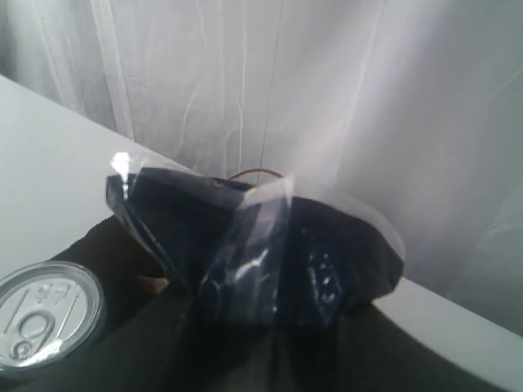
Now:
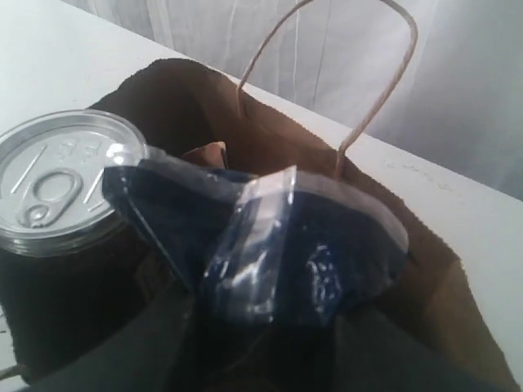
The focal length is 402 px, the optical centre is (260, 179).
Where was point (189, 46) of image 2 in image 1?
[146, 132]
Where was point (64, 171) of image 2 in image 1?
[40, 313]
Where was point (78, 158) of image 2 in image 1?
[51, 300]
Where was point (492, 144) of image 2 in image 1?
[399, 233]
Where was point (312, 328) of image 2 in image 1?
on the gripper
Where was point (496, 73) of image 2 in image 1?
[395, 180]
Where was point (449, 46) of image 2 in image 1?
[358, 157]
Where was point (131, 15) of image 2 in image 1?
[94, 102]
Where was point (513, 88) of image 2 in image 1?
[409, 192]
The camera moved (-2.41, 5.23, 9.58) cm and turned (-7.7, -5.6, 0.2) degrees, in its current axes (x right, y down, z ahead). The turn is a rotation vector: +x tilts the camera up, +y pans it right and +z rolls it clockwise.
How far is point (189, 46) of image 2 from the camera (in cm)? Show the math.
Same point in image 1: (146, 132)
Lens distortion: small
With the camera's turn undone = (146, 132) rotated by (7.7, 5.6, -0.2) degrees = (185, 78)
Disparity in y = 78 − 46 = 32 px
Pixels from centre = 78 − 179 = -101 px
Depth = (focal length × move down − pixels from centre × move ahead) / disparity = (402 × 5.23 − (-101) × 9.58) / 32 = (2102.46 − (-967.58)) / 32 = 3070.04 / 32 = 95.9 cm
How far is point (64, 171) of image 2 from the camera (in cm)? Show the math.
Same point in image 1: (40, 313)
Lens distortion: small
With the camera's turn undone = (40, 313) rotated by (7.7, 5.6, -0.2) degrees = (95, 251)
Disparity in y = 251 − 171 = 80 px
Pixels from centre = 251 − 179 = 72 px
Depth = (focal length × move down − pixels from centre × move ahead) / disparity = (402 × 5.23 − 72 × 9.58) / 80 = (2102.46 − 689.76) / 80 = 1412.7 / 80 = 17.7 cm
